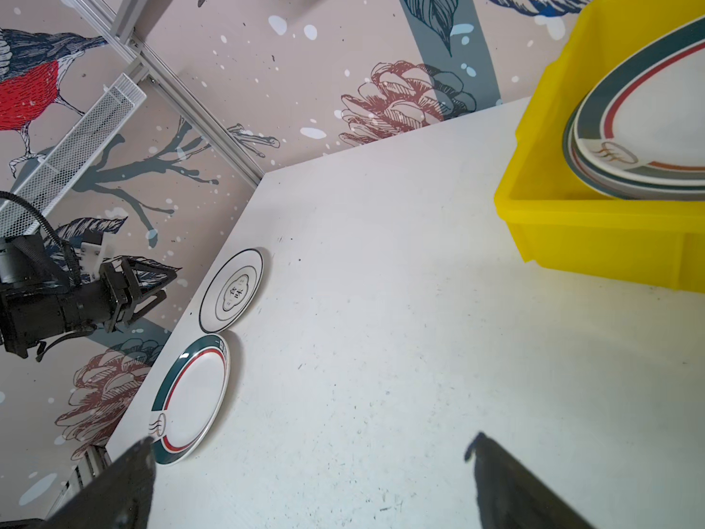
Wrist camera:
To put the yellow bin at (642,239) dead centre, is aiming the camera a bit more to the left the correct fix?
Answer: No
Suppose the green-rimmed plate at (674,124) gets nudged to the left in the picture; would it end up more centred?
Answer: Yes
